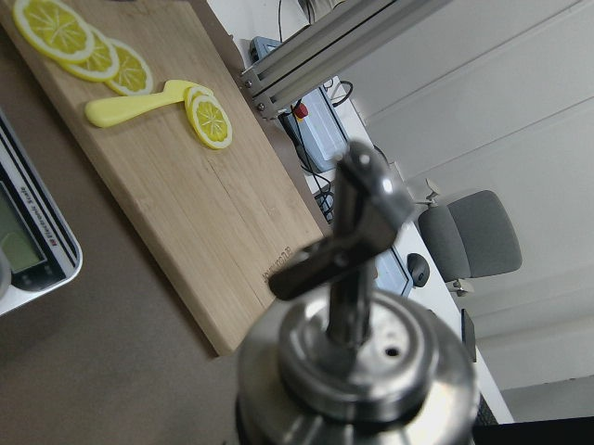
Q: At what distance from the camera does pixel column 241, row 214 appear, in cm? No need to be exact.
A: 44 centimetres
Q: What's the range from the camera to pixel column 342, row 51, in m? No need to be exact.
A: 0.50 metres
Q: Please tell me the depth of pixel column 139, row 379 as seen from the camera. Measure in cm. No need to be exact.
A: 30 centimetres
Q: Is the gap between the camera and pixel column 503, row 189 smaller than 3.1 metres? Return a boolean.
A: true
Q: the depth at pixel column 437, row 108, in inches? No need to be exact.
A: 90 inches
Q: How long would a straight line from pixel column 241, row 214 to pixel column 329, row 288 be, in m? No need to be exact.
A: 0.28 metres
